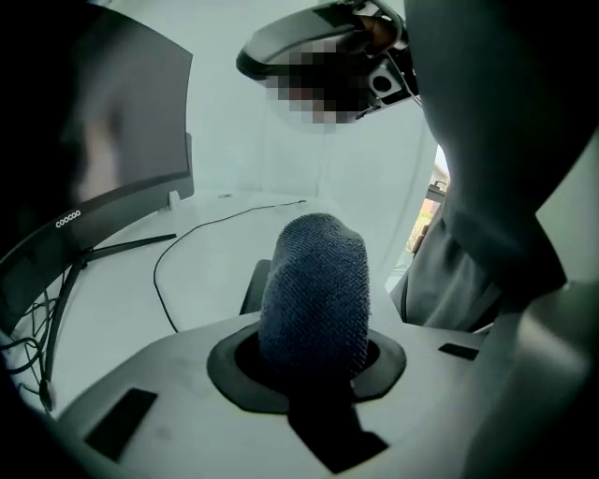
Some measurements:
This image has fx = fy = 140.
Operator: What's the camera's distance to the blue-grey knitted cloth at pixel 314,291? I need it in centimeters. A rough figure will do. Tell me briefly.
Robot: The blue-grey knitted cloth at pixel 314,291 appears at a camera distance of 6 cm.
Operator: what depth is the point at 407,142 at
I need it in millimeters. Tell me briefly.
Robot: The point at 407,142 sits 517 mm from the camera.
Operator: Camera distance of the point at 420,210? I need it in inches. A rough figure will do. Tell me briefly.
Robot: The camera is separated from the point at 420,210 by 26 in.
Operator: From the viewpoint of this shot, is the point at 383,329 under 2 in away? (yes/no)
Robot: No
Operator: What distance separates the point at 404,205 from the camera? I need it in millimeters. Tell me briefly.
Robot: Relative to the camera, the point at 404,205 sits at a depth of 658 mm.
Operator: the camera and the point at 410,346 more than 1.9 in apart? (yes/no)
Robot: Yes
